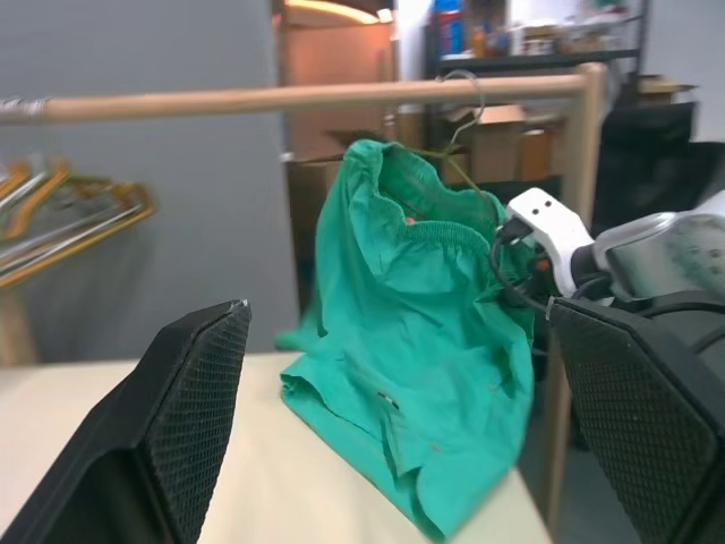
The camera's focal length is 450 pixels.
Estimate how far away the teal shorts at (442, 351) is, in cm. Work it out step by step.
True span: about 27.5 cm
Edge pixels: (309, 306), (534, 383)
Span in the image = sqrt((534 - 309)^2 + (383 - 306)^2) = 238 px
Depth = focal length * true span / span in the image = 450 * 27.5 / 238 = 52.0 cm
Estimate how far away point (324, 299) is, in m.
0.538
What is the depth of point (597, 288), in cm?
35.7
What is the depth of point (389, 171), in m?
0.541
